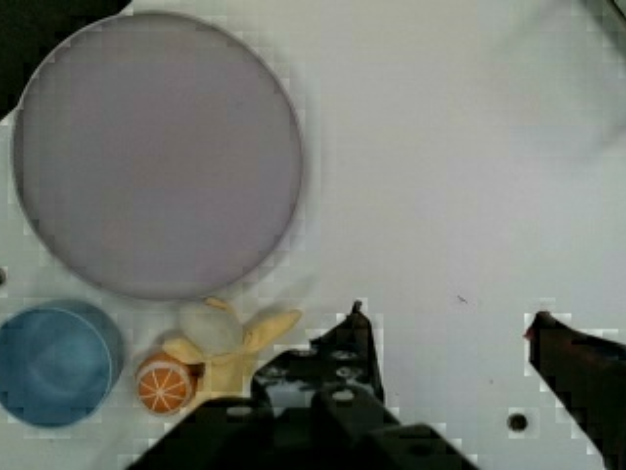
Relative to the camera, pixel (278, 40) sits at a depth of five hundred thirty-seven millimetres.
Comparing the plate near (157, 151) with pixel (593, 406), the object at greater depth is the plate near (157, 151).
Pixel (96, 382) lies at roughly five hundred twenty-five millimetres from the camera.
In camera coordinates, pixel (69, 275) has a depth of five hundred forty-three millimetres.
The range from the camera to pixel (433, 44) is five hundred thirty-four millimetres.
